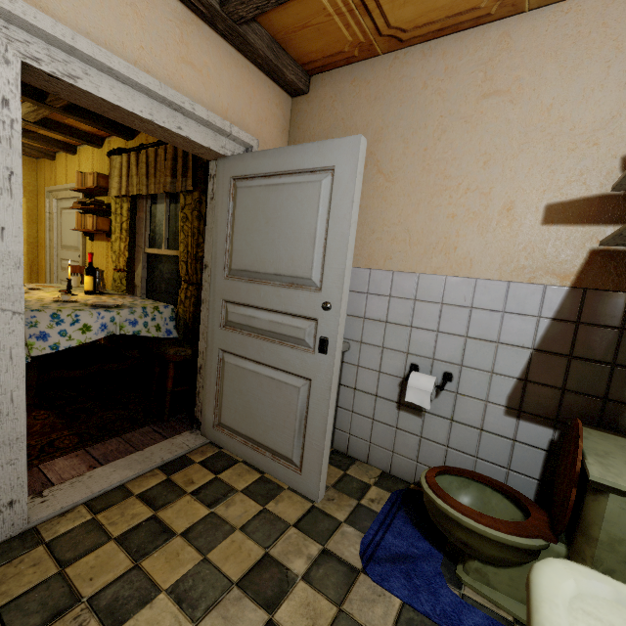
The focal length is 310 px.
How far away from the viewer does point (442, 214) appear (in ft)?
6.57

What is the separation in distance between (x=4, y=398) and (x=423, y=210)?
2.45m

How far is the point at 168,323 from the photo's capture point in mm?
3311

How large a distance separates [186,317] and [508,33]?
10.8 feet

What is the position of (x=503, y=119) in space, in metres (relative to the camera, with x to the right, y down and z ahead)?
(1.09, -1.11, 1.80)

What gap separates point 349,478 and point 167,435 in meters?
1.45

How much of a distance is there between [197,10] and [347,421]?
2.83 meters

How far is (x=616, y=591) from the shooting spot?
0.50 m

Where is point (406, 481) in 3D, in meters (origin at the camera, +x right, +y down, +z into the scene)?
(0.66, 1.20, 2.22)

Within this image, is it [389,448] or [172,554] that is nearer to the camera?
[172,554]

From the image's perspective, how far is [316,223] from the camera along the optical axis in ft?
5.86

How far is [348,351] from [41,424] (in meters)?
2.45

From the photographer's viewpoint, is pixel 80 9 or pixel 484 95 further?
pixel 484 95

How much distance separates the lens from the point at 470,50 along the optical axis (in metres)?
1.87

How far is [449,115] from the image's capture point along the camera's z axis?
1953mm

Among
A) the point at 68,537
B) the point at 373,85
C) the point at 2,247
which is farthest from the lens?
the point at 373,85

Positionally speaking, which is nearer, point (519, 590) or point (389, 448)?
point (519, 590)

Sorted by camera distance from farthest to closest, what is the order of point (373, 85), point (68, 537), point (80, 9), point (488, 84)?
1. point (373, 85)
2. point (488, 84)
3. point (68, 537)
4. point (80, 9)

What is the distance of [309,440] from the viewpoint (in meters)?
1.89

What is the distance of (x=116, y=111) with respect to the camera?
5.41 ft

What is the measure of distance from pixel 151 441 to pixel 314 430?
1362mm

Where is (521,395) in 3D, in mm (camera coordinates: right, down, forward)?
(1215, 481, 1821)

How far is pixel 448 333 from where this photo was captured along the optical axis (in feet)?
6.64
